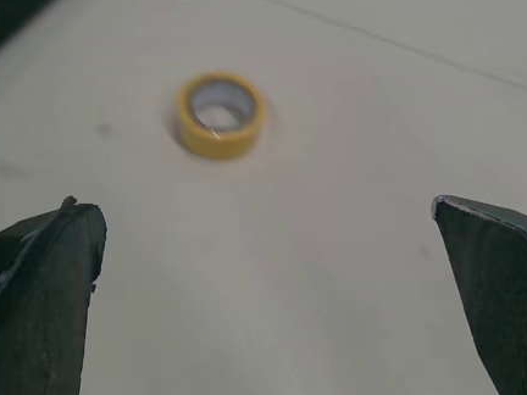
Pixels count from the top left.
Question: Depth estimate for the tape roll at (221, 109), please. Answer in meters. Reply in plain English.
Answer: The distance between the lens and the tape roll at (221, 109) is 0.263 meters.

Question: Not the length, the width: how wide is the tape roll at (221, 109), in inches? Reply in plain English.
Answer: The breadth of the tape roll at (221, 109) is about 1.7 inches.

